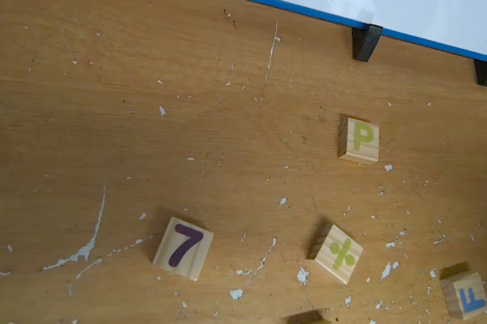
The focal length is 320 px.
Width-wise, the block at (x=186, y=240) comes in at 0.029 meters.
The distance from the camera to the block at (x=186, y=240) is 0.205 meters.
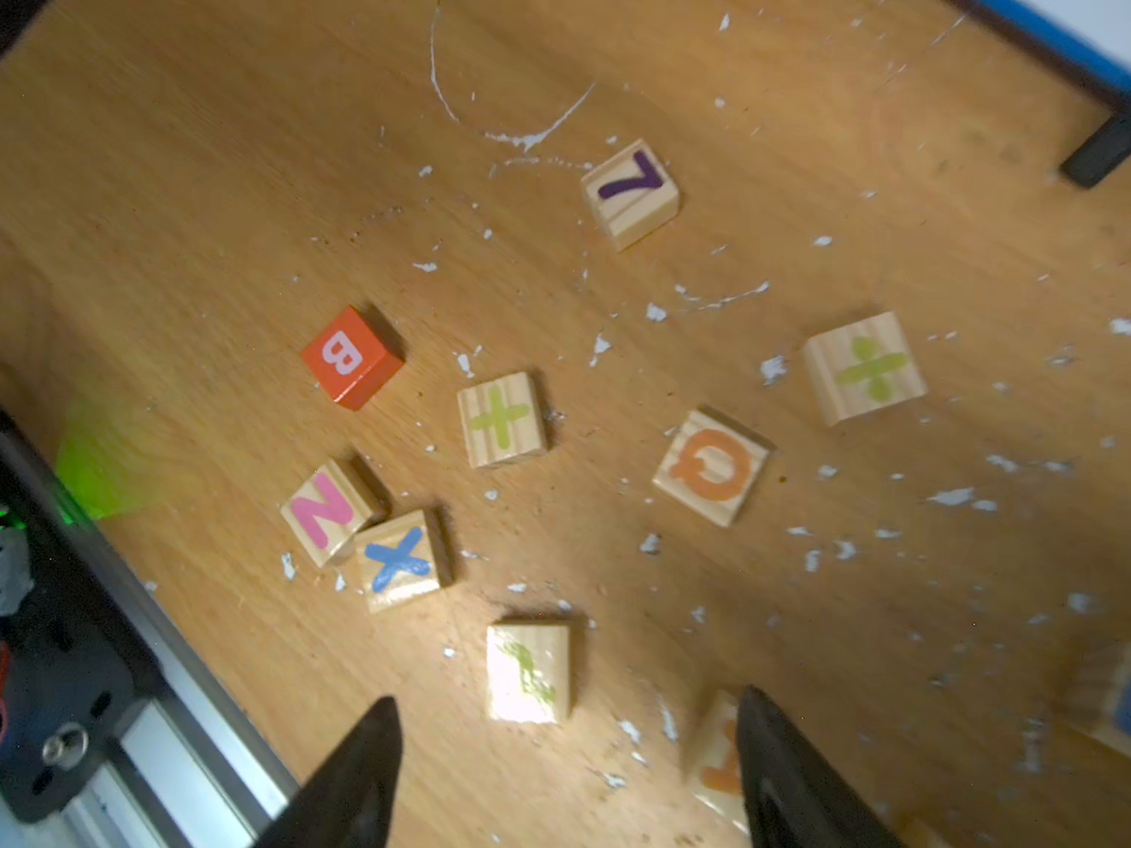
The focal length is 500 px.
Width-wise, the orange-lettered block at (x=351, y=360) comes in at 0.032 meters.
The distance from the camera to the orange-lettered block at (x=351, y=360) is 0.203 meters.
